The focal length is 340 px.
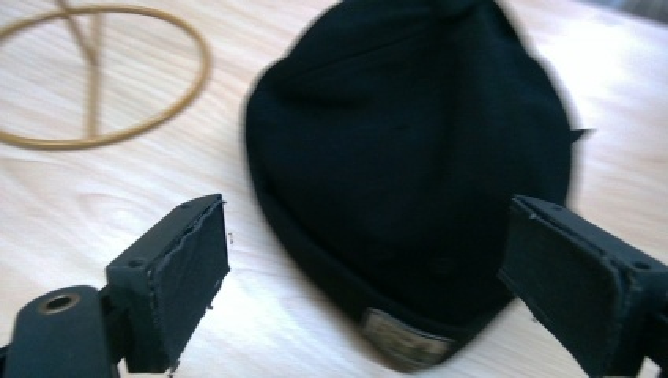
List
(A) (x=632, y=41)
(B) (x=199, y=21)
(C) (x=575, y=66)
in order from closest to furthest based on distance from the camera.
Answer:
(B) (x=199, y=21)
(C) (x=575, y=66)
(A) (x=632, y=41)

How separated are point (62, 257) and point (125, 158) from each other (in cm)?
6.5

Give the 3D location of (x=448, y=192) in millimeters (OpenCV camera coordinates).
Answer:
(44, 2, 131)

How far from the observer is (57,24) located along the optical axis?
0.269m

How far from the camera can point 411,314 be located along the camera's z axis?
14.3cm

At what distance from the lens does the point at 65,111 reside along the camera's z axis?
22.0 cm

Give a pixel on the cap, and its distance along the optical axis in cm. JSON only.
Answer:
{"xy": [410, 150], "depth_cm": 14.2}

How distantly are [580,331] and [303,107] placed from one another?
0.136 metres

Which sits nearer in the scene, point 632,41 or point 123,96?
point 123,96

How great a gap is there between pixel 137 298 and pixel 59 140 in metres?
0.198

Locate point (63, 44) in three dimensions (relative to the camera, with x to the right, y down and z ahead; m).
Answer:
(-0.203, -0.108, 0.256)

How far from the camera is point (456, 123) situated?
0.136 m

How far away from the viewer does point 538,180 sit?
4.69 inches

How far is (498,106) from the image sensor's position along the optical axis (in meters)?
0.131

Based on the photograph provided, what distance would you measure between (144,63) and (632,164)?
0.374m

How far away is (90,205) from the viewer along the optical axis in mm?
186

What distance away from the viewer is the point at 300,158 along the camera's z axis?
0.517ft

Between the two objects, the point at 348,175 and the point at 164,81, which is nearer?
the point at 348,175
